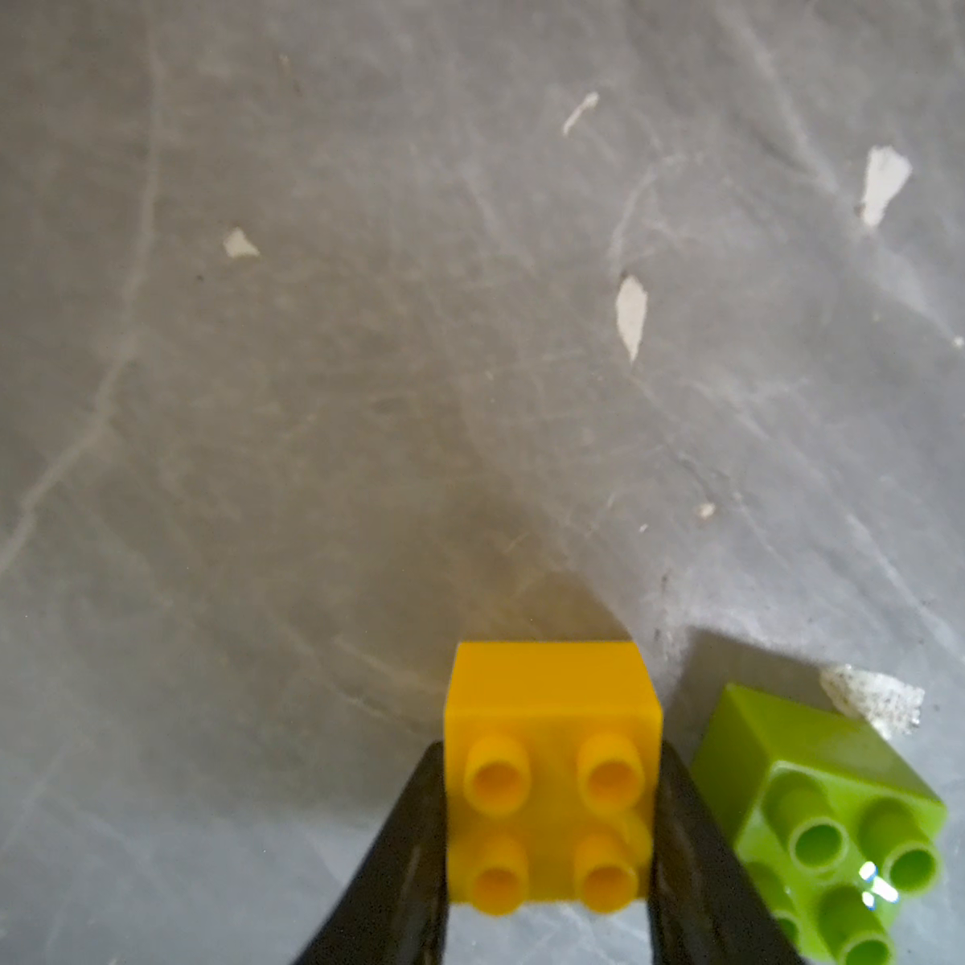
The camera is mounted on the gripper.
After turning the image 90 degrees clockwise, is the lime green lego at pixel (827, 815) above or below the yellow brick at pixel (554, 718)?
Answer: Below
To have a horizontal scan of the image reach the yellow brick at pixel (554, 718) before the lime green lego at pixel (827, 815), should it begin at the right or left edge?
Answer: Left
